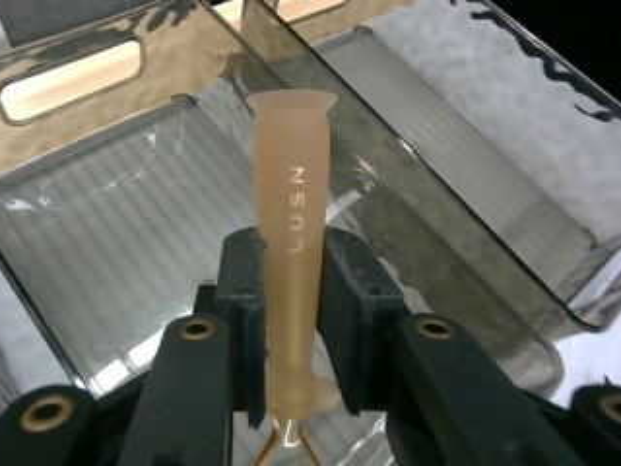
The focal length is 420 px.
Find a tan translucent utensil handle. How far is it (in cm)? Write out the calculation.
Location: (292, 131)
Edges: (292, 90), (292, 418)
Size in pixels = 418 - 90 = 328 px
True size ≈ 6.7 cm
Distance from the camera = focal length * true size / size in pixels = 420 * 6.7 / 328 = 8.6 cm
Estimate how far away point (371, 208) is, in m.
0.211
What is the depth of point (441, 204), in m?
0.208
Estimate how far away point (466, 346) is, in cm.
6.5
